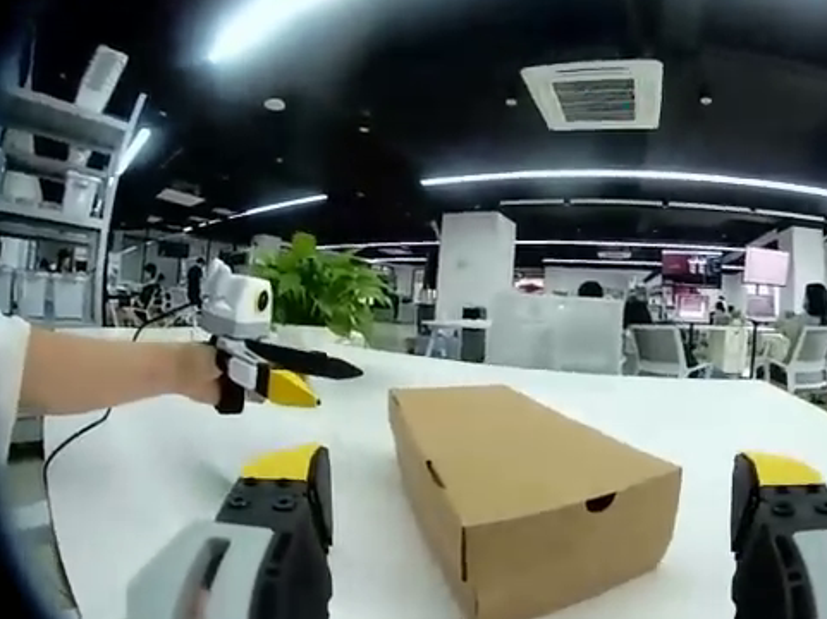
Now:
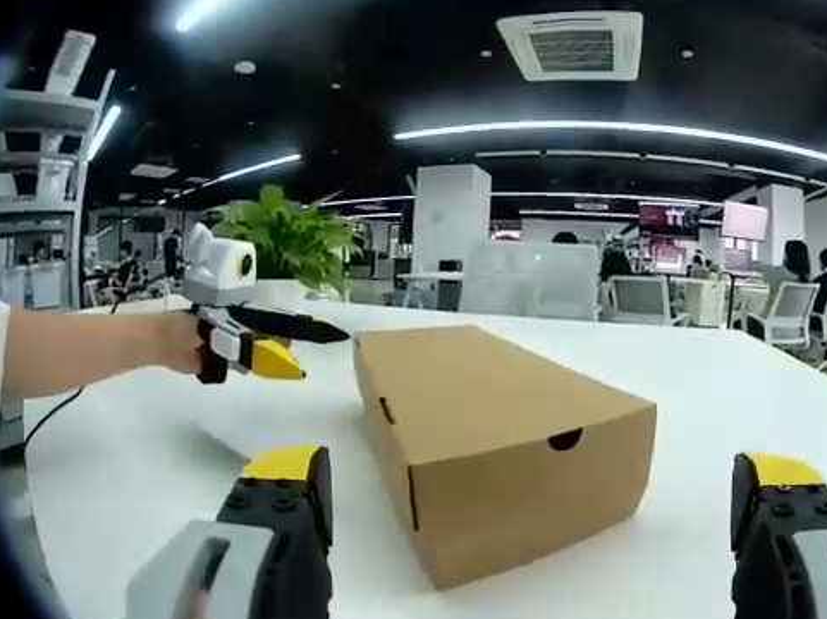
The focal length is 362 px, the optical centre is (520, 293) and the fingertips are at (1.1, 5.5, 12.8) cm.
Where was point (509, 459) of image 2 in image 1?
[549, 520]
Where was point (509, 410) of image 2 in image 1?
[546, 472]
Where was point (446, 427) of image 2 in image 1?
[490, 488]
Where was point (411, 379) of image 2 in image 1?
[452, 439]
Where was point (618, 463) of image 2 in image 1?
[646, 521]
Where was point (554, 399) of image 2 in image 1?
[587, 463]
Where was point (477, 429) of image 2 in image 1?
[519, 492]
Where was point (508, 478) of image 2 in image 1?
[547, 536]
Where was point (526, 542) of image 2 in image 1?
[561, 590]
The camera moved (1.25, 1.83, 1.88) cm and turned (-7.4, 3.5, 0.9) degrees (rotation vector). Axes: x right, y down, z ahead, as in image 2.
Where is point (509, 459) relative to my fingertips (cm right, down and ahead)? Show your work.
Same point in image 1: (549, 520)
Lens distortion: too large to triangulate
Depth by eye ≈ 16.0 cm
Right of the camera ≈ -0.5 cm
Down from the camera ≈ 7.9 cm
Offset = (right, down, depth) - fingertips = (-0.5, 7.9, 16.0) - (1.1, 5.5, 12.8) = (-1.6, 2.4, 3.2) cm
Between the fingers? no
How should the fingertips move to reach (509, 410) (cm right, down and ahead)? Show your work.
Same point in image 1: (546, 472)
Lens distortion: too large to triangulate
Depth by eye ≈ 20.4 cm
Right of the camera ≈ -0.6 cm
Down from the camera ≈ 6.8 cm
Offset = (right, down, depth) - fingertips = (-0.6, 6.8, 20.4) - (1.1, 5.5, 12.8) = (-1.7, 1.3, 7.6) cm
Between the fingers? no
